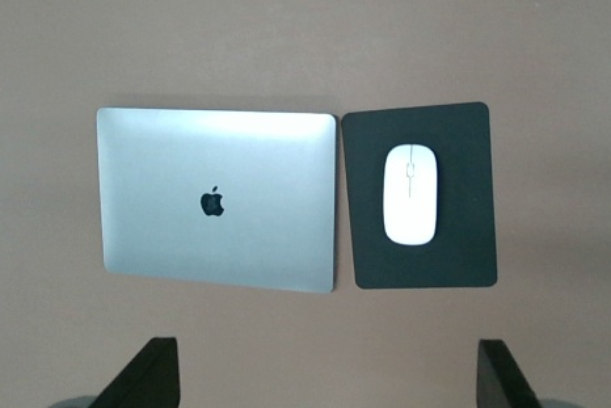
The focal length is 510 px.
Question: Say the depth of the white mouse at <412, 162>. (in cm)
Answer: 55.4 cm.

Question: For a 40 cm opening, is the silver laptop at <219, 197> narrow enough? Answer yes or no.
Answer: Yes.

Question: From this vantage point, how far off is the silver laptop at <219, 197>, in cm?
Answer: 61.1 cm.

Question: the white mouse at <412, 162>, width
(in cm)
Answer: 5.7 cm.

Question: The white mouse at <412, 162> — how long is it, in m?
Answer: 0.111 m.

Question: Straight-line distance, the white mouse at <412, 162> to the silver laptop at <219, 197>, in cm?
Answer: 23.6 cm.

